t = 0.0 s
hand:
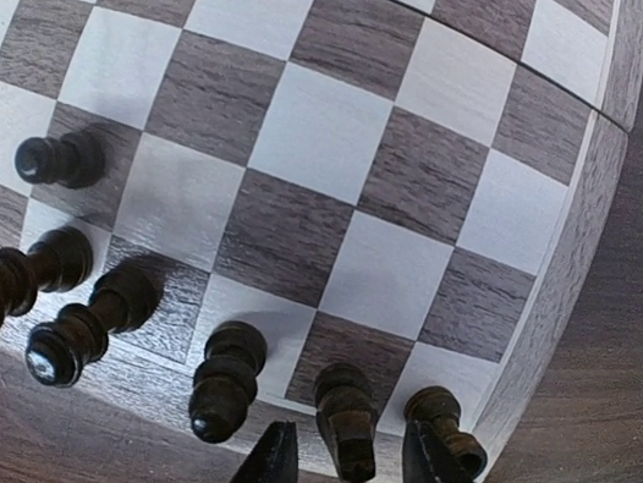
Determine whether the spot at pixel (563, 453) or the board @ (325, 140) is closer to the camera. The board @ (325, 140), it seems.
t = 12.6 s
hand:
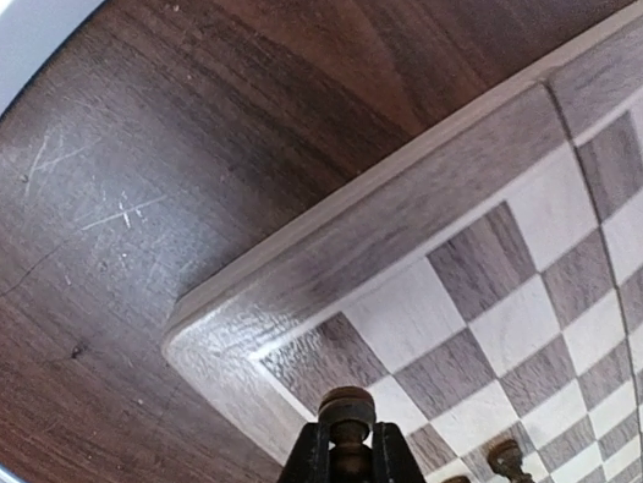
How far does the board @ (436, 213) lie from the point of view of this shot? Close to 0.113 m.
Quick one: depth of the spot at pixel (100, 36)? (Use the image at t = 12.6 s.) Estimated at 0.109 m.
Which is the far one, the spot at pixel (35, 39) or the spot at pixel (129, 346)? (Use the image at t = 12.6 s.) The more distant is the spot at pixel (129, 346).
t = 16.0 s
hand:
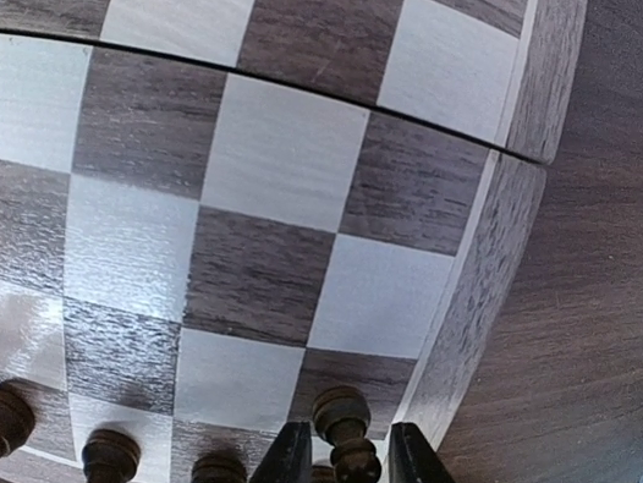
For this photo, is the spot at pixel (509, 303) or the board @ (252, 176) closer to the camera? The board @ (252, 176) is closest.
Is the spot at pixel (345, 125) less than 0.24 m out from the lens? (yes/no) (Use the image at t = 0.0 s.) Yes
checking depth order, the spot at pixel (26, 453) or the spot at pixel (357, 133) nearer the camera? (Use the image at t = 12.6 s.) The spot at pixel (357, 133).
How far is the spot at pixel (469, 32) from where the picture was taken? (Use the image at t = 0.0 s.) That's 0.103 m.
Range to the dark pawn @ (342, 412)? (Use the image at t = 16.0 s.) 0.100 m.
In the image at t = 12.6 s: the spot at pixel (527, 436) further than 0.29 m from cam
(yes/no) No
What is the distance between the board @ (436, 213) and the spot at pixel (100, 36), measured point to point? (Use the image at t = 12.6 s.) The distance is about 0.118 m.
